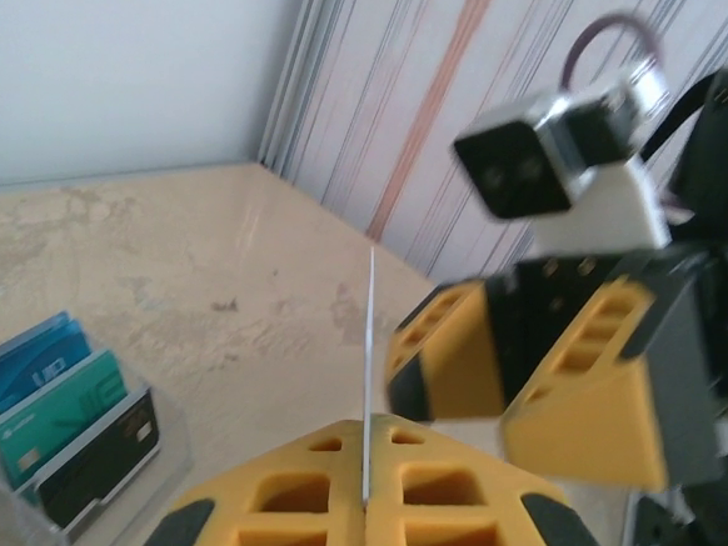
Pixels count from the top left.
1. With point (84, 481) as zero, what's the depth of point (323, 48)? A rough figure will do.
53 cm
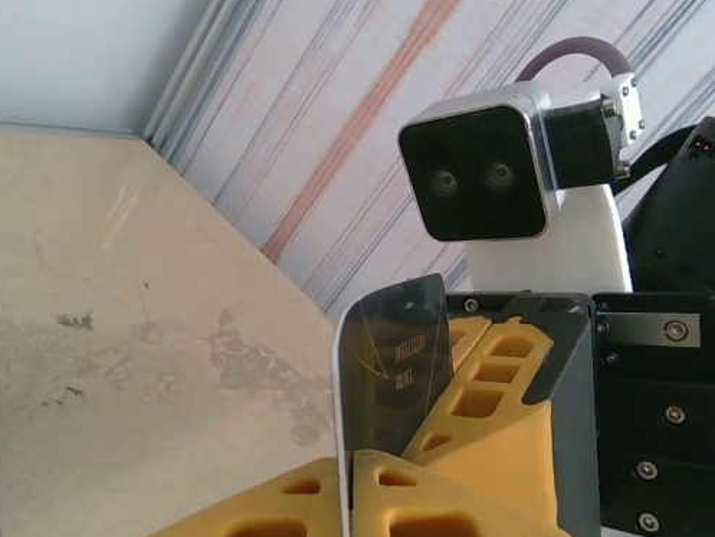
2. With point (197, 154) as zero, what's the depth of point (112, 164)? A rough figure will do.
-16 cm
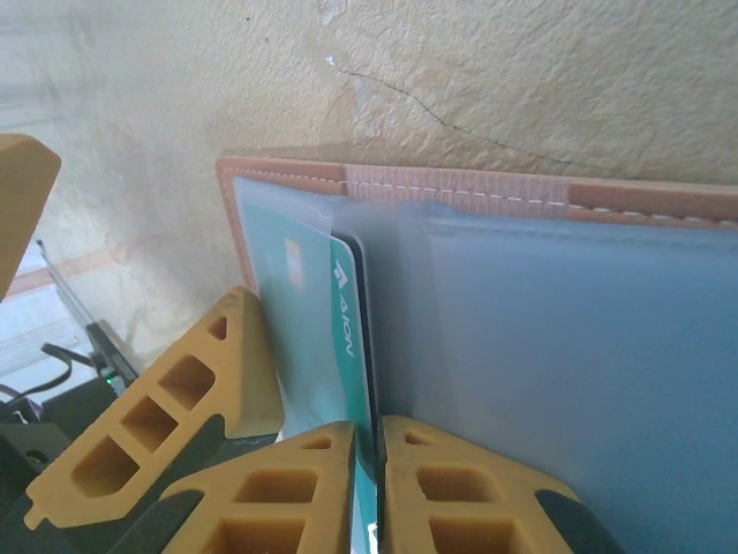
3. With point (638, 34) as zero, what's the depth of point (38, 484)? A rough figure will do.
4 cm
